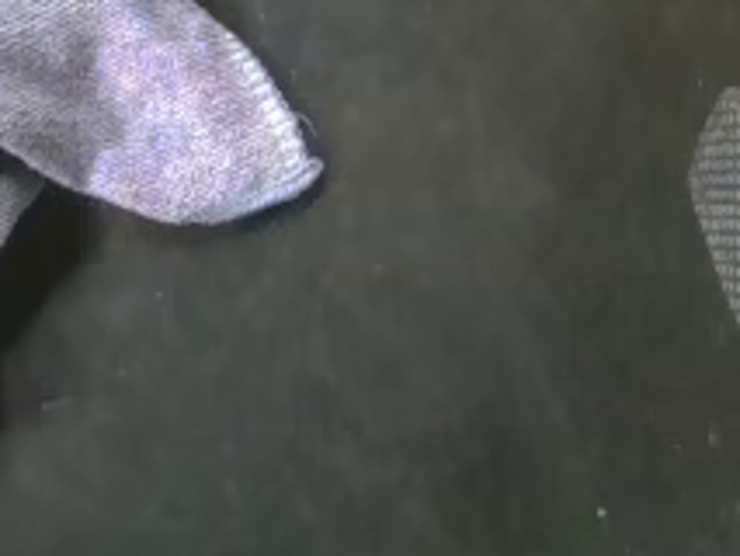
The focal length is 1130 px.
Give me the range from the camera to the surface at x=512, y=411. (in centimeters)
23.8
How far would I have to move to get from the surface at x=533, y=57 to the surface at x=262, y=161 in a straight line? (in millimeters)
62
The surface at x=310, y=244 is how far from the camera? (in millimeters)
248
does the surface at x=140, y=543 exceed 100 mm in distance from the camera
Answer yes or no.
yes
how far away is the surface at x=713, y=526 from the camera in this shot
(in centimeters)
23.0
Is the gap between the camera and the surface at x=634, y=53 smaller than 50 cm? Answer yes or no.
yes
